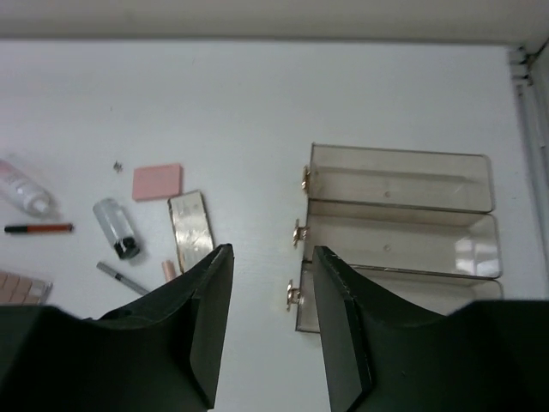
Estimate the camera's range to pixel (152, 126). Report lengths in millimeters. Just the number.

564

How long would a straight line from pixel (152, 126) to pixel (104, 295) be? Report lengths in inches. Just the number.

10.9

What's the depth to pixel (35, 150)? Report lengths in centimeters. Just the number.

56.8

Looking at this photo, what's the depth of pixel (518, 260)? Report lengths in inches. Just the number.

17.2

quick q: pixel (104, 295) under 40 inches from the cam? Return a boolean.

true

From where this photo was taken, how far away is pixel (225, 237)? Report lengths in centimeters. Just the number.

48.4

